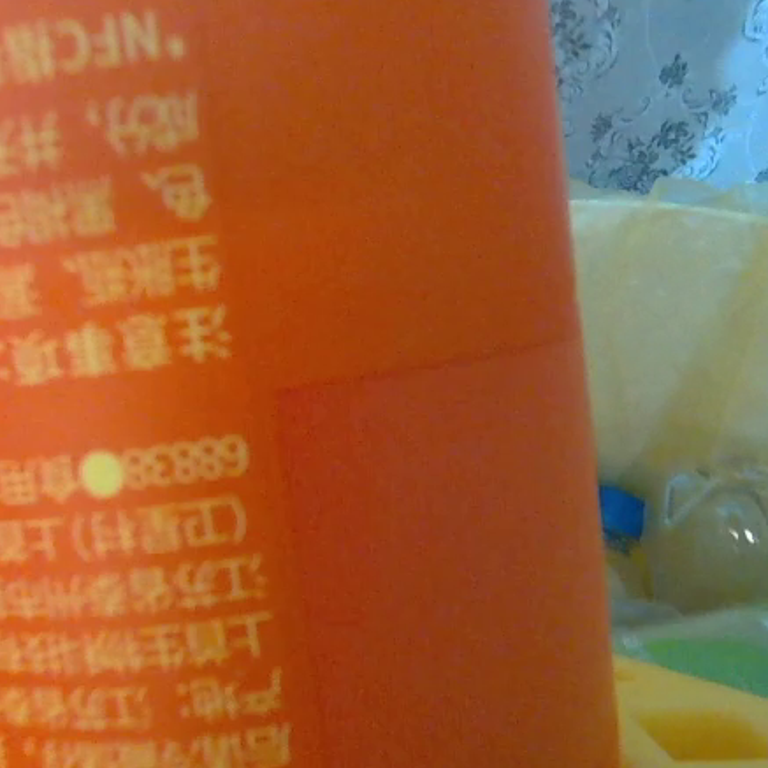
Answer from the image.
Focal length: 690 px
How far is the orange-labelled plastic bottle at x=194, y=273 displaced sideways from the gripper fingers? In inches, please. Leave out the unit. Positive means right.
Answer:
-0.3
